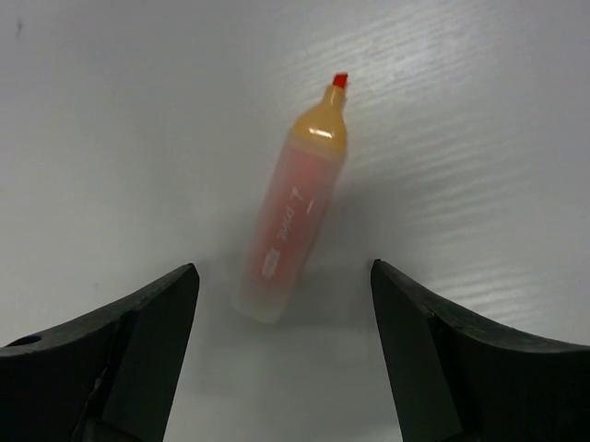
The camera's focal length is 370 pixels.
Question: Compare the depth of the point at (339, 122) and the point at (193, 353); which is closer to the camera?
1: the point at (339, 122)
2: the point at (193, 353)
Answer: 1: the point at (339, 122)

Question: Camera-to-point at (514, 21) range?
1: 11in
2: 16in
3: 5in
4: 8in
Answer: 3: 5in

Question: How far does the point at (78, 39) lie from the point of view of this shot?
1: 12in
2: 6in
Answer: 2: 6in

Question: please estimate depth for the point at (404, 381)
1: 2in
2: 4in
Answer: 2: 4in

